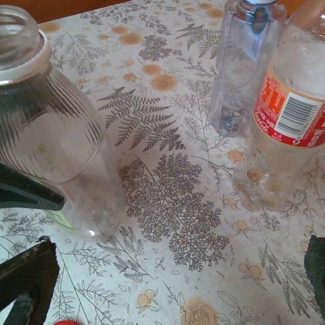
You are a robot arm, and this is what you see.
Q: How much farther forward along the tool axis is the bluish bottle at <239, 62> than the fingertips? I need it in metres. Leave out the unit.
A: 0.209
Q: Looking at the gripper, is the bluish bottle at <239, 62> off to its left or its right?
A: right
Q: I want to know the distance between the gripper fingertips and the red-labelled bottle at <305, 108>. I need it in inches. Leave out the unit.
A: 4.8
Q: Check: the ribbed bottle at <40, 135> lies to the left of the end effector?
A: Yes
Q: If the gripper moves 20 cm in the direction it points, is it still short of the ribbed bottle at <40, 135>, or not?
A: No
